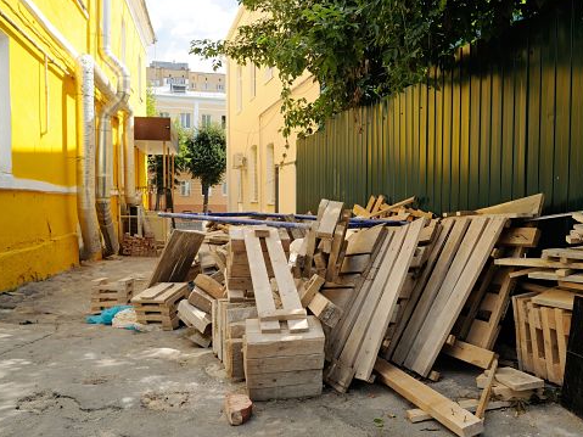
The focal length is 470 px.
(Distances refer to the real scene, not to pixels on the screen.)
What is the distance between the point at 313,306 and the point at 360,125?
15.1ft

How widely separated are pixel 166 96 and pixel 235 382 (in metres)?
40.1

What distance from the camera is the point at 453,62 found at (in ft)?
16.5

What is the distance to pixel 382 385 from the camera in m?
3.32

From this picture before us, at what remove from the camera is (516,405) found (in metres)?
2.89

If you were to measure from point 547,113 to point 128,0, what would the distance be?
16248mm

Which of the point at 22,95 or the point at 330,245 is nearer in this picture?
the point at 330,245

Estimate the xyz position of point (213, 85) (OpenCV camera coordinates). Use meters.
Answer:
(-9.70, -16.59, 58.86)

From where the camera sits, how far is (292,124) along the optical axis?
9.09m

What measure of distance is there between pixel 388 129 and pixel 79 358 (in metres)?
4.69

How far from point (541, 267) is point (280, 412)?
2058 millimetres

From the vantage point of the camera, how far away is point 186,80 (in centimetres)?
5582

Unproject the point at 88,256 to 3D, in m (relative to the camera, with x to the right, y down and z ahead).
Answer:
(-4.43, 0.82, 10.46)

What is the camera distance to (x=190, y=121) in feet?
136

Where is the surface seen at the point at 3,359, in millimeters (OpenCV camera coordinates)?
(-2358, 1155, 3956)

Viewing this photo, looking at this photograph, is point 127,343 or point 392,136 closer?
point 127,343

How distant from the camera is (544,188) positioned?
3868 mm

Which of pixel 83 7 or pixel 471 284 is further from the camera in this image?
pixel 83 7

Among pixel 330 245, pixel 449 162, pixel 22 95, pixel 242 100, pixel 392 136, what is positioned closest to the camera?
pixel 330 245

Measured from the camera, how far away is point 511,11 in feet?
13.1

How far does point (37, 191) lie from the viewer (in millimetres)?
8121

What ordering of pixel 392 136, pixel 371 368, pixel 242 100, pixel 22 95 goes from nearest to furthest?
pixel 371 368
pixel 392 136
pixel 22 95
pixel 242 100

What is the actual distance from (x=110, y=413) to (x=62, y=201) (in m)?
7.56
